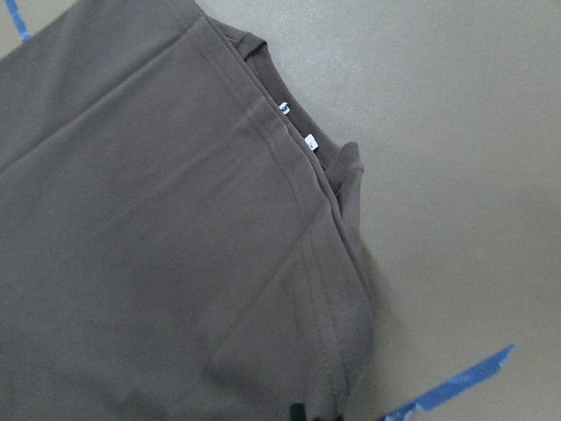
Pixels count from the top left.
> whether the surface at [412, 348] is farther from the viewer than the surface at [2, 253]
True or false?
False.
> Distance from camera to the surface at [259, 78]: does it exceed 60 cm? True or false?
False.
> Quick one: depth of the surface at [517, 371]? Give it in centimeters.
26.1 cm.
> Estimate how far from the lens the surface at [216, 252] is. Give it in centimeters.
30.6 cm.
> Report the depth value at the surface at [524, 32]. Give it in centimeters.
31.0 cm.
